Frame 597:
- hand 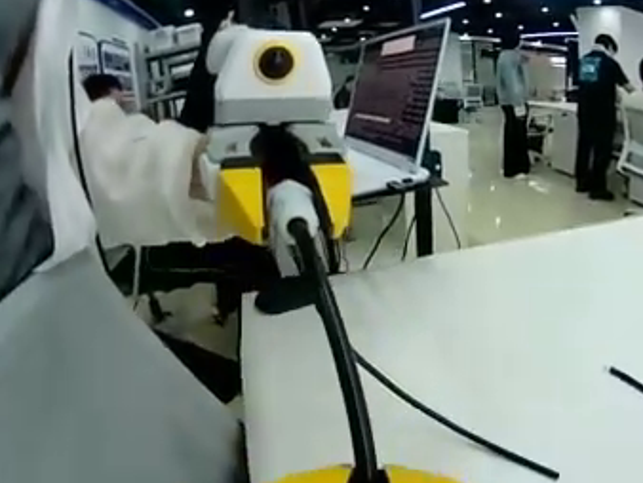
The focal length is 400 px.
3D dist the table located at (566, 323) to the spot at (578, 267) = 179 mm
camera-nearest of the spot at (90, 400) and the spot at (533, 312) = the spot at (90, 400)
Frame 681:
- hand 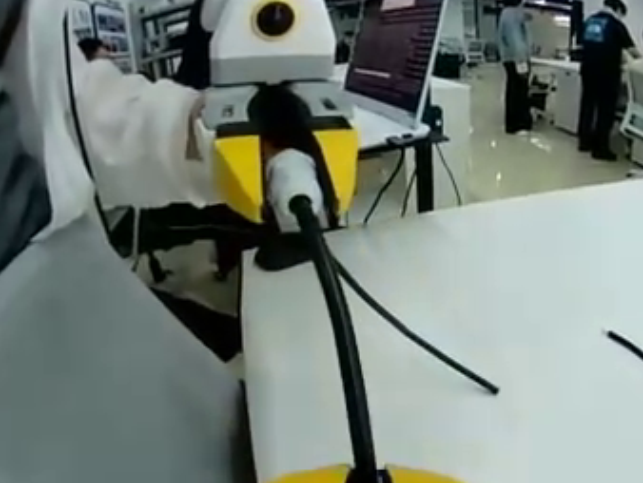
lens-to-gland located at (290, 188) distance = 155 mm
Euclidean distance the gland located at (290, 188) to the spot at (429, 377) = 278 mm
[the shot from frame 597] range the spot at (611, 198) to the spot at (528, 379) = 3525 mm
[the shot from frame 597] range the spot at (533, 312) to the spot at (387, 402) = 246 mm
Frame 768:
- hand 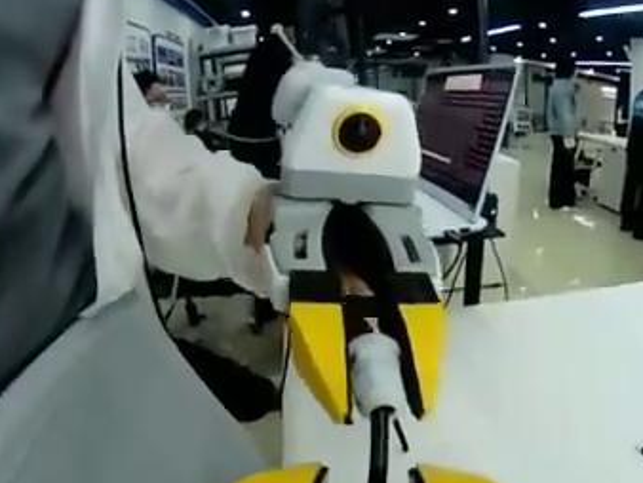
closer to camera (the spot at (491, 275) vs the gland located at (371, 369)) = the gland located at (371, 369)
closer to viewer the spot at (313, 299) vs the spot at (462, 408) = the spot at (313, 299)
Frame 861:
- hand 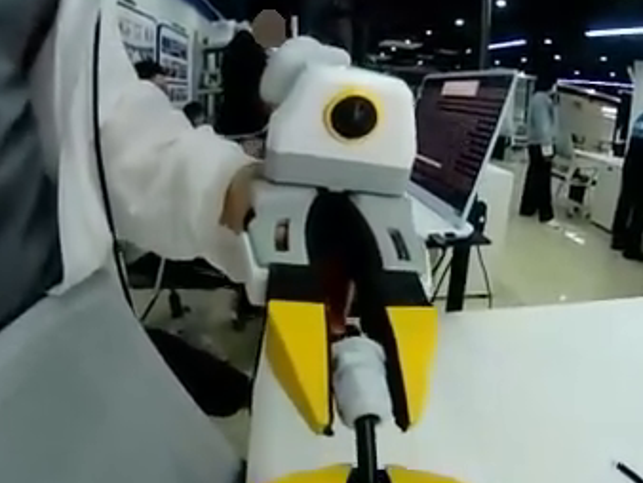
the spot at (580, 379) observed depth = 440 mm
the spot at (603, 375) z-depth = 439 mm
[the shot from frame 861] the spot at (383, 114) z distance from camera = 186 mm
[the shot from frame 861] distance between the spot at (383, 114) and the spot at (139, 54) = 3432 mm
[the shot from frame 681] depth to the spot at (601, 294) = 415 mm
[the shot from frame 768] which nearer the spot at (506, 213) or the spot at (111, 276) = the spot at (111, 276)
